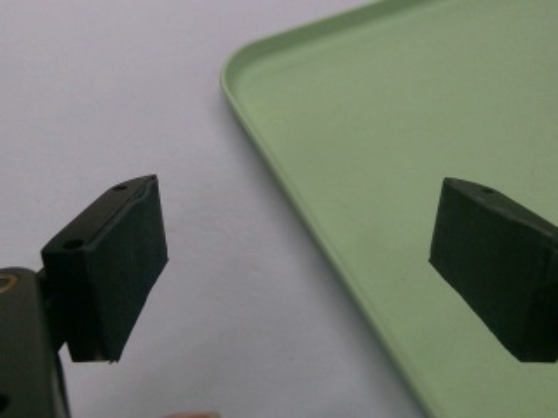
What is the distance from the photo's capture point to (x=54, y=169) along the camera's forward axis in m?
0.192

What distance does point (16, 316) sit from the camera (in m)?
0.061

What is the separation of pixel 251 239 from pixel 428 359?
86mm

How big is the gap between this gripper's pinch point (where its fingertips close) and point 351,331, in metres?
0.073

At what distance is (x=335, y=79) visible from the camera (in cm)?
22.2

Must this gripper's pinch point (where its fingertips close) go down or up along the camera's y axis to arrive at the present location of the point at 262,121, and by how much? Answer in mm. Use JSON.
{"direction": "up", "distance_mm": 43}

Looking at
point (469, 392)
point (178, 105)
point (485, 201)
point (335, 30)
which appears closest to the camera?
point (485, 201)

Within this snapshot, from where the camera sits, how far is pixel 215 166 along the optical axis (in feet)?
0.632

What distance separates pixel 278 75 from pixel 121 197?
0.158m

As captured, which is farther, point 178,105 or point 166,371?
point 178,105

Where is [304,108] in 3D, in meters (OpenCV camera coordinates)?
(0.014, -0.055, 0.209)

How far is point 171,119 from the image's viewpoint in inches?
8.25

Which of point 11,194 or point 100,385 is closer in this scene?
point 100,385

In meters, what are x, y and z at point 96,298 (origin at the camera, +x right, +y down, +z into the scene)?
(-0.035, 0.017, 0.073)

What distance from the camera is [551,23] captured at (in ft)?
0.816

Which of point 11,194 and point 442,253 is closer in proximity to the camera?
point 442,253

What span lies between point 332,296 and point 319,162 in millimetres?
68

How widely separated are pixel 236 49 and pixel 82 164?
0.348ft

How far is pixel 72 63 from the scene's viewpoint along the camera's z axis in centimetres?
23.4

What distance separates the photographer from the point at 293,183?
18.3 cm

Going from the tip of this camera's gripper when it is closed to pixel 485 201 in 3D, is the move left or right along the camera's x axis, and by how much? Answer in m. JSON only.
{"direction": "right", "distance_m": 0.046}

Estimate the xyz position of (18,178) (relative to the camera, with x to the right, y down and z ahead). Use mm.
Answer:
(-132, -16, 189)

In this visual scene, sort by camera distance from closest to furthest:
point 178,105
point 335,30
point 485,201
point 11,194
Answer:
point 485,201
point 11,194
point 178,105
point 335,30

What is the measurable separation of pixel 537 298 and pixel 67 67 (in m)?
0.264

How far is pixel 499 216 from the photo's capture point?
0.278 ft

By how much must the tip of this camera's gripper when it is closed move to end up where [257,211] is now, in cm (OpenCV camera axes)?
(-1.4, 0.6, 7.1)

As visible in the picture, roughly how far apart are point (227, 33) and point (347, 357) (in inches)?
8.26
